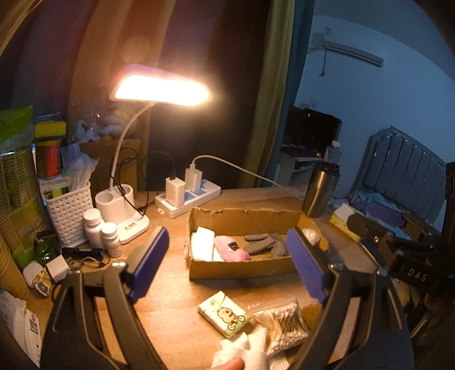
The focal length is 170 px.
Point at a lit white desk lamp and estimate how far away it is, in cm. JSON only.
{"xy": [159, 88], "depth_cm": 16.4}
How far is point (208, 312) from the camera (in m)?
0.19
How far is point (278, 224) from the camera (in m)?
0.38
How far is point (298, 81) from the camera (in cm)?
137.4
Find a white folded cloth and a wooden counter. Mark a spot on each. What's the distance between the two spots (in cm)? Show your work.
White folded cloth: at (201, 244), depth ≈ 29.8 cm
Wooden counter: at (170, 313), depth ≈ 19.2 cm
Difference in the image plane ≈ 8.7 cm
Depth difference = 29.8 − 19.2 = 10.6 cm
Distance = √(difference in the image plane² + depth difference²) = √(8.7² + 10.6²) = 13.7 cm
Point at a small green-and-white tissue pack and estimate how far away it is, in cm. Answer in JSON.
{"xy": [224, 314], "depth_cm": 18.8}
